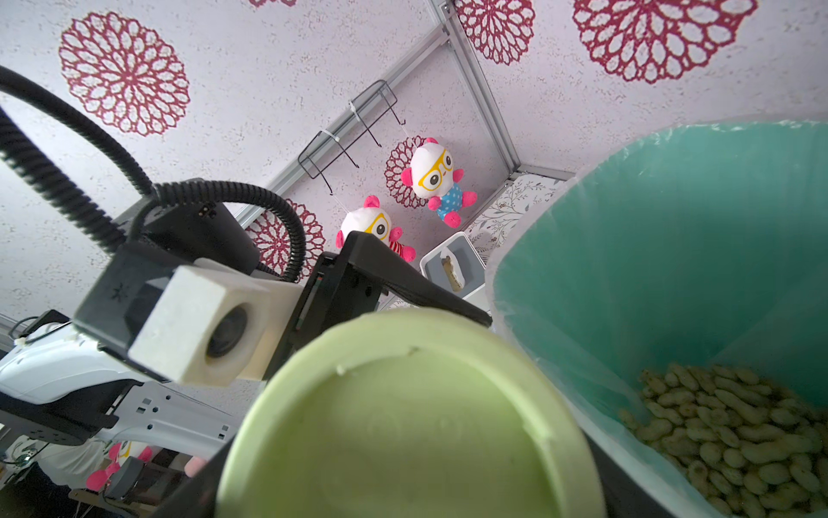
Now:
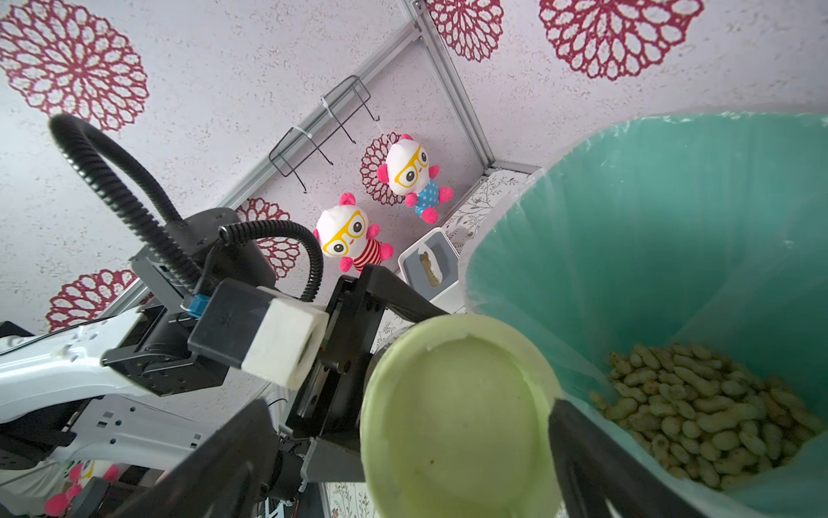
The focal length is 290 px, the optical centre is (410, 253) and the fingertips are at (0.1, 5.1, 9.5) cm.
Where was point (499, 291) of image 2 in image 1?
[527, 301]
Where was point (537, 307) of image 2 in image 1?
[566, 319]
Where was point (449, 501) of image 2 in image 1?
out of view
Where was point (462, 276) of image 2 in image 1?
[489, 285]
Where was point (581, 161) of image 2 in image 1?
[617, 170]
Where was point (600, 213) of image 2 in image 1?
[638, 224]
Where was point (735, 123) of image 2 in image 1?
[794, 132]
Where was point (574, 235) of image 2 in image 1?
[608, 245]
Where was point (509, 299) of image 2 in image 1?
[537, 310]
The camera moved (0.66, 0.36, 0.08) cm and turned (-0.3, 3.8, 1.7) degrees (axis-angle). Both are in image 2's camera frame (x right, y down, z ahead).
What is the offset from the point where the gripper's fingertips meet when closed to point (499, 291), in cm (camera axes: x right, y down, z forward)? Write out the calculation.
In image 1: (527, 301)
Lens distortion: small
Corrected for the turn = (527, 301) rotated by (0.3, -3.8, -1.7) degrees = (506, 295)
Disparity in x = 506 − 499 = 7 px, too small to triangulate
Estimated depth ≈ 25.4 cm
Right of the camera ≈ 7.8 cm
Down from the camera ≈ 3.1 cm
Offset = (right, down, depth) − fingertips = (7.8, 3.1, 25.4) − (0.1, 5.1, 9.5) = (7.7, -2.0, 15.9) cm
Between the fingers? no
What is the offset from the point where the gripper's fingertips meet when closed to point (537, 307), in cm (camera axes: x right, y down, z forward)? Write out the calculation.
In image 1: (566, 319)
Lens distortion: small
Corrected for the turn = (566, 319) rotated by (0.3, -3.8, -1.7) degrees = (544, 311)
Disparity in x = 544 − 537 = 7 px, too small to triangulate
Estimated depth ≈ 29.3 cm
Right of the camera ≈ 12.9 cm
Down from the camera ≈ 5.1 cm
Offset = (right, down, depth) − fingertips = (12.9, 5.1, 29.3) − (0.1, 5.1, 9.5) = (12.8, 0.0, 19.8) cm
Between the fingers? no
